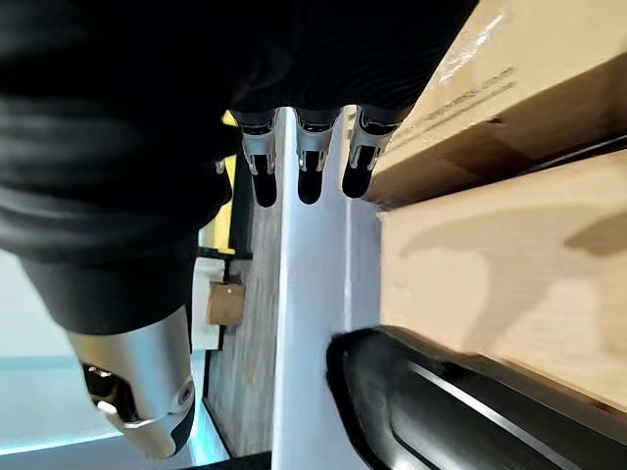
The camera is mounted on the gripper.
1. What's the depth to the surface at (367, 92), in meters?
roughly 0.081 m
2. How far does the camera sit from the surface at (388, 43), in meters?
roughly 0.067 m
3. Please compare the surface at (313, 118) and the surface at (375, 49) and say which is nearer to the camera.
the surface at (375, 49)
4. Find how much deeper the surface at (261, 195) is than the surface at (455, 34) in this image. (in meters)
roughly 0.109 m
5. How far away does the surface at (178, 406) sit from the point where this was shot, in meters?
roughly 0.081 m
6. need distance the surface at (388, 43) to the surface at (261, 195)
(in meters)
roughly 0.120 m
